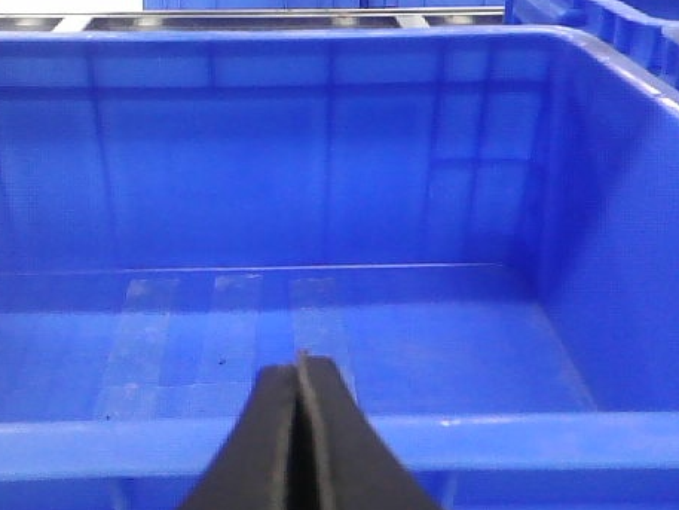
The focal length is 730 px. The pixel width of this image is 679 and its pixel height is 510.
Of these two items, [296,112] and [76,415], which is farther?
[296,112]

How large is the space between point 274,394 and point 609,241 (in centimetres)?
31.7

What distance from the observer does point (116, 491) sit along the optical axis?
0.503 feet

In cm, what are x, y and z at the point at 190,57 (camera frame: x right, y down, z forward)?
(-8.5, -11.3, 41.0)

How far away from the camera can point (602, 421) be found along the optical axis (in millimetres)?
162

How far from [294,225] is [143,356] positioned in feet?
0.420

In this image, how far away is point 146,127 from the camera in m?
0.429

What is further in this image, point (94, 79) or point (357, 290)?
point (357, 290)

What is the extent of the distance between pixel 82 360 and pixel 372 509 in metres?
0.370

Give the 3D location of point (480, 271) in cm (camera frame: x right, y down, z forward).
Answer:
(9.4, 1.1, 50.0)

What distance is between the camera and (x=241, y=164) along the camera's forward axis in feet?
1.470

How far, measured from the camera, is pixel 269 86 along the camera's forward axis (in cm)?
42.4

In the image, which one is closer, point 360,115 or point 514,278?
point 360,115

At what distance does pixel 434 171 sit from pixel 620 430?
318 mm

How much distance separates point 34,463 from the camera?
0.482 feet

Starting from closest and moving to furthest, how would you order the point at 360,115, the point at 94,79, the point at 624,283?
1. the point at 624,283
2. the point at 94,79
3. the point at 360,115

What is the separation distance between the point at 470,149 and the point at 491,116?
2.3 centimetres

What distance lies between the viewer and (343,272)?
0.491 meters

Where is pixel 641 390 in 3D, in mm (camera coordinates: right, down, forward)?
(138, 62, 355)

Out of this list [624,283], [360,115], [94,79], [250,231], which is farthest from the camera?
[250,231]

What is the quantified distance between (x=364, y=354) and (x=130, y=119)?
0.195 metres

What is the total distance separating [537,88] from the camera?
1.459 feet

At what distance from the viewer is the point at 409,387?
0.406m
